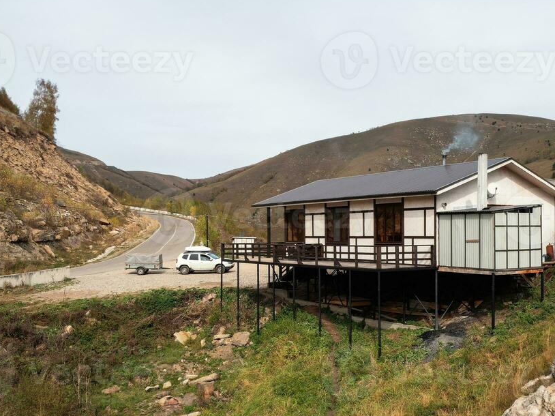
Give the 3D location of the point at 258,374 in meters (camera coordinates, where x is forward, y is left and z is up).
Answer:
(16.79, 0.65, -6.40)

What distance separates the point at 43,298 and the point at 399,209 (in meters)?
19.0

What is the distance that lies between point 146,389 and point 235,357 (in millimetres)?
3718

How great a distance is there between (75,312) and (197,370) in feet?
25.2

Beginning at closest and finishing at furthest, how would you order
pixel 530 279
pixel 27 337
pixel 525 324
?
pixel 525 324 → pixel 530 279 → pixel 27 337

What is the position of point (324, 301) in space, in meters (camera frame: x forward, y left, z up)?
(23.05, -2.59, -4.97)

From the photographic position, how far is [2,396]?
50.2ft

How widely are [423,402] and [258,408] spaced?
549cm

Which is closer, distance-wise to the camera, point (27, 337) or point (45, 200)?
point (27, 337)

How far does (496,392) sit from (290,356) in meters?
9.03

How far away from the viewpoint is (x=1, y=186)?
39.9m

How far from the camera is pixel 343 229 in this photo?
2136 cm

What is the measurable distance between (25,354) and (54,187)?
32.3 m

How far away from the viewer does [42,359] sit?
18.6 meters

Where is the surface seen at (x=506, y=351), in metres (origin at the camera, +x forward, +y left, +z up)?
(12.40, -7.01, -4.39)

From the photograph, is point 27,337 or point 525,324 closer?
point 525,324

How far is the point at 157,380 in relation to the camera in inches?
707

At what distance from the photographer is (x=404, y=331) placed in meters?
17.2

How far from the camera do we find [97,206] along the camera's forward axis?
172ft

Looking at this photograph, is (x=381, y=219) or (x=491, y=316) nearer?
(x=491, y=316)

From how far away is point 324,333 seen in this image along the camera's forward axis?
1848 centimetres

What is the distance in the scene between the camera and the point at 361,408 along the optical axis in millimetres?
12204

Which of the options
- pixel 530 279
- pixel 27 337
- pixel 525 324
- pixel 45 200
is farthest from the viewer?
pixel 45 200
